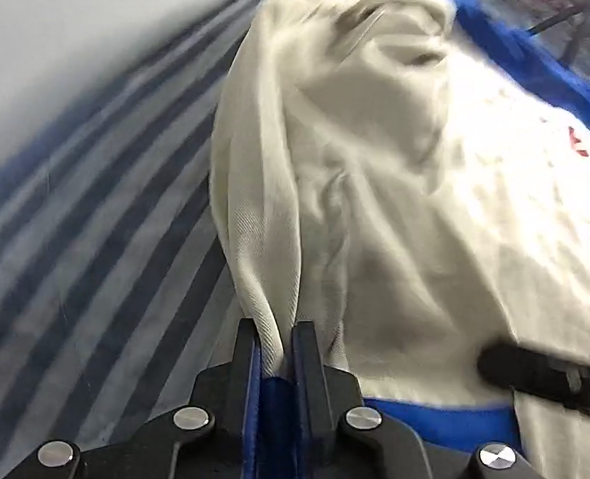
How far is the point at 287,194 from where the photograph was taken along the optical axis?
140mm

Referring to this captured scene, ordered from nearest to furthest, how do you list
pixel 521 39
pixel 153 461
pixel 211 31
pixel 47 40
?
pixel 153 461 → pixel 47 40 → pixel 211 31 → pixel 521 39

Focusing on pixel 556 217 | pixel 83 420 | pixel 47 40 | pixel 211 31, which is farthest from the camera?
pixel 556 217

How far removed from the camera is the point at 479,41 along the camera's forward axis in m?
0.468

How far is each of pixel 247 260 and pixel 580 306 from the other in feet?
0.946

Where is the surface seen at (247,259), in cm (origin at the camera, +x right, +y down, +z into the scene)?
(-1.4, 0.6, 13.0)

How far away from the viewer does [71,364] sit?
0.488ft

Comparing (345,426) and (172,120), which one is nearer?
(345,426)

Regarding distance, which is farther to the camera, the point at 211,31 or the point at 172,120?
the point at 211,31

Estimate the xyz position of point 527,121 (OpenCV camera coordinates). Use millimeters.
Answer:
(259, -128, 424)

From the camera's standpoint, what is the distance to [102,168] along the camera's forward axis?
0.197m

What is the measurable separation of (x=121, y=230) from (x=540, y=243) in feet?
0.975

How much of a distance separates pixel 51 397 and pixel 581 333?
0.333 m

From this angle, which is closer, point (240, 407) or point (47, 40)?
point (240, 407)

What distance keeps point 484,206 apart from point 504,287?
0.223ft

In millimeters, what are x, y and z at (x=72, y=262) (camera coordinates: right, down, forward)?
(-94, 10, 169)

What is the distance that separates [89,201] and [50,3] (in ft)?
0.320

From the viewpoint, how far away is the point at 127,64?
263mm

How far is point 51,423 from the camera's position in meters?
0.134

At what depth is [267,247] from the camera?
0.133m

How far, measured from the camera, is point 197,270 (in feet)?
0.636

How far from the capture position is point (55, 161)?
18.9 cm

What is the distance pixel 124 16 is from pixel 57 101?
68mm
